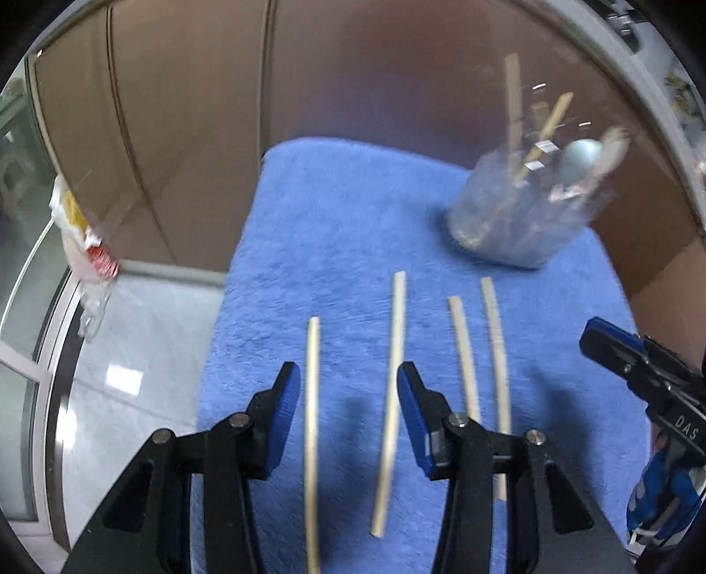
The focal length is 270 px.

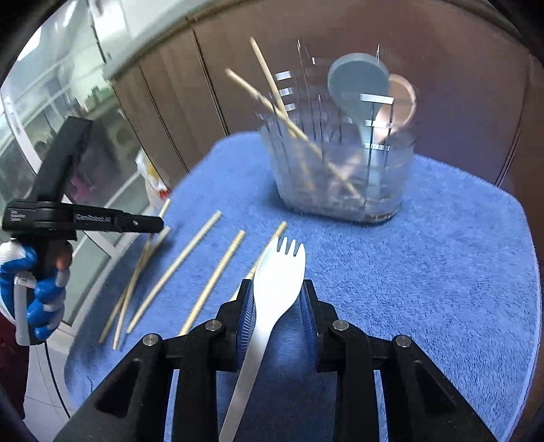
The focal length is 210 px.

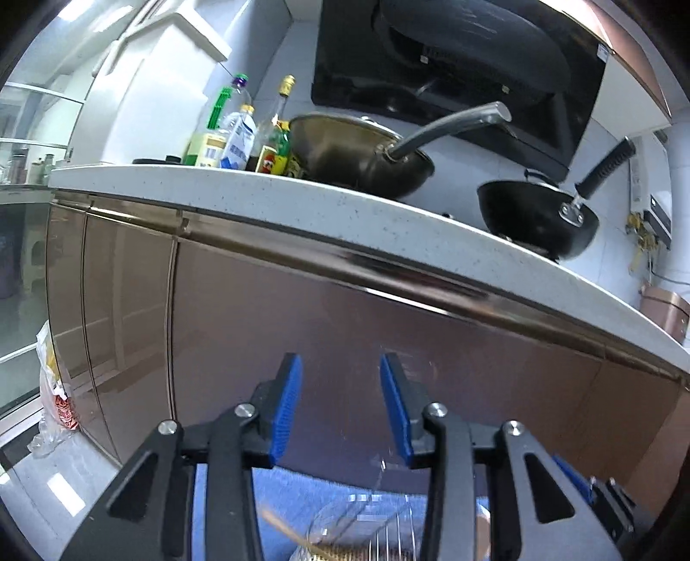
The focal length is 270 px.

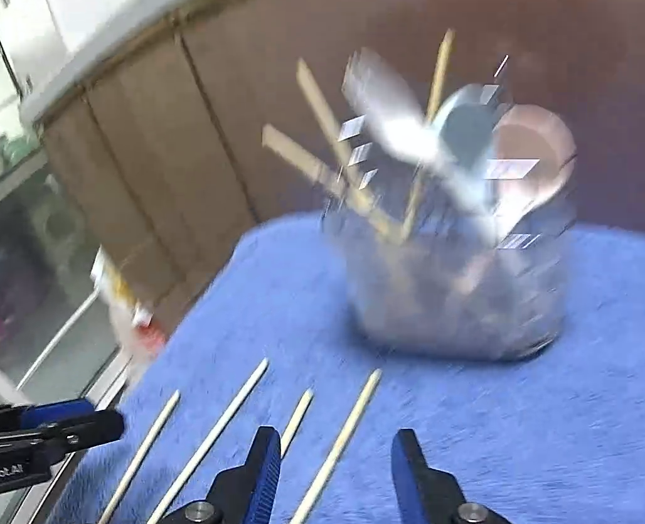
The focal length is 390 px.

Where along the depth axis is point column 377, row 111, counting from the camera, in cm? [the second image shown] 11.4
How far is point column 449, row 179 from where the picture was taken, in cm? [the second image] 20.7
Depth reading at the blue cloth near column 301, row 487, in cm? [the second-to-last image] 26.3
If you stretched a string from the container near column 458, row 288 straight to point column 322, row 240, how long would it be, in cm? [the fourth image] 21.6
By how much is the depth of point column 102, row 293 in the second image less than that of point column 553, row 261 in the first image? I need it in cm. 7.4
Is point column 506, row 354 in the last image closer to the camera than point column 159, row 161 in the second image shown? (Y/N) Y
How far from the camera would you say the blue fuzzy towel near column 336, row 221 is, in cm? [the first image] 23.3
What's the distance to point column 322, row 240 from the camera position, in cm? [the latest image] 40.0
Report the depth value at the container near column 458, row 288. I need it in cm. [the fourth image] 20.0
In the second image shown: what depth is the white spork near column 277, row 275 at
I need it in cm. 12.4
